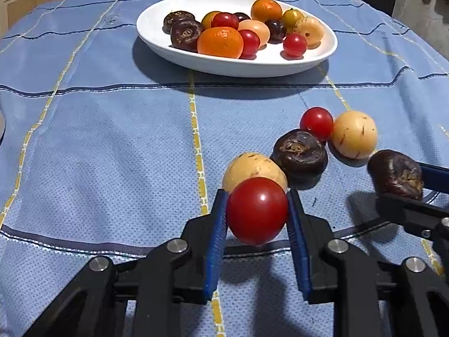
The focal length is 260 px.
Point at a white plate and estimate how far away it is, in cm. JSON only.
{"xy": [268, 64], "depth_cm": 22.4}
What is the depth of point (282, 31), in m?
0.318
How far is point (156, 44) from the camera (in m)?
0.225
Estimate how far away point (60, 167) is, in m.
0.156
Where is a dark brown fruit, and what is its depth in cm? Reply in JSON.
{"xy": [396, 174], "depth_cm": 14.2}
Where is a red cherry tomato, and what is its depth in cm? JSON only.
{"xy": [258, 202], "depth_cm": 10.2}
